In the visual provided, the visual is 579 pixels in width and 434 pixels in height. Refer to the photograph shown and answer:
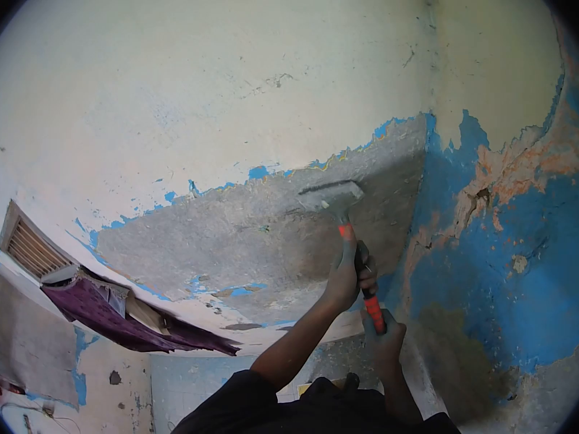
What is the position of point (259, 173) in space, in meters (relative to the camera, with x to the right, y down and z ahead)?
(-0.043, -0.063, 0.317)

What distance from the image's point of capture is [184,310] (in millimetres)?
687

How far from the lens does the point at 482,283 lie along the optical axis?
215 mm

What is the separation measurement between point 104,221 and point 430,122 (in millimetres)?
599

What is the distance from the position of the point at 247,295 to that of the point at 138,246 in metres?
0.358

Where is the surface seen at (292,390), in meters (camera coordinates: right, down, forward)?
(0.036, 1.453, 1.457)

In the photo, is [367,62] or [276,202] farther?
[276,202]

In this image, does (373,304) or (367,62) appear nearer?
(367,62)

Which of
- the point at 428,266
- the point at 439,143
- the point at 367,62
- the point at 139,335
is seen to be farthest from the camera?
the point at 139,335

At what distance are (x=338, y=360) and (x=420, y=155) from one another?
1.823 metres

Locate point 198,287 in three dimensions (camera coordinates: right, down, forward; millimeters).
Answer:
(-253, 193, 559)

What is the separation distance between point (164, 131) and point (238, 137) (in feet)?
0.329

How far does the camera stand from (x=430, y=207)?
35.9 cm

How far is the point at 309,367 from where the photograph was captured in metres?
1.573

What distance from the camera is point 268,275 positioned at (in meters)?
0.554

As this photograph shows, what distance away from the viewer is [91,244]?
1.175 ft

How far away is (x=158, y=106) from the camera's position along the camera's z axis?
0.699 feet

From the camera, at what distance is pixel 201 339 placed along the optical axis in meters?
0.954

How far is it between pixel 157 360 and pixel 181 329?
1.775 m

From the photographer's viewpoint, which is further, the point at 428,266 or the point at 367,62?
the point at 428,266

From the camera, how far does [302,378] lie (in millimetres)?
1542

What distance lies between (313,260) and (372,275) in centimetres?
20.6

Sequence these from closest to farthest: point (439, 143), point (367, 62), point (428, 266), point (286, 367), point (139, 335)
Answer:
1. point (367, 62)
2. point (439, 143)
3. point (286, 367)
4. point (428, 266)
5. point (139, 335)
